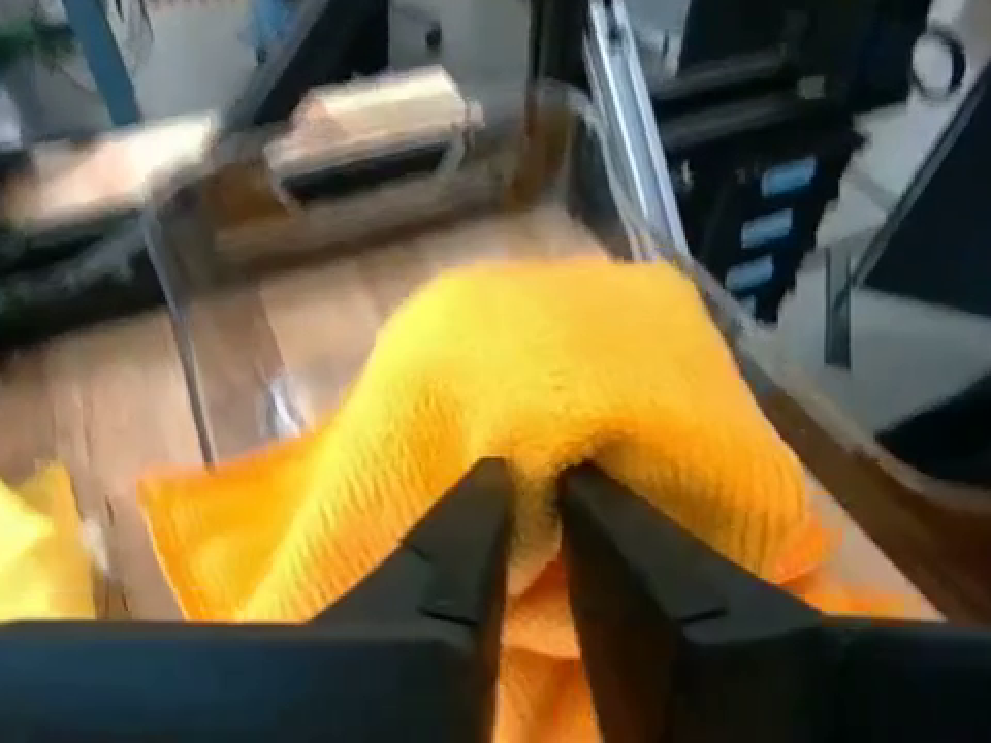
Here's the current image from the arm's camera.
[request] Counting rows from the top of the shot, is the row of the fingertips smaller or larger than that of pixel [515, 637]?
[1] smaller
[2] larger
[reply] [1]
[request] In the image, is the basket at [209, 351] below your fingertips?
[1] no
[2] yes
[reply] [1]
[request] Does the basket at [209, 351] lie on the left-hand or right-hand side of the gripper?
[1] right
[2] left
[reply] [2]
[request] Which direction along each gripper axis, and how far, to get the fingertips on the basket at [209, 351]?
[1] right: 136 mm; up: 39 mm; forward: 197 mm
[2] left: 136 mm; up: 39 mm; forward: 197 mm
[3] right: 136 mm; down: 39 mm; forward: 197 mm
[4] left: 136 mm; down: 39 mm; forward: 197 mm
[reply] [4]
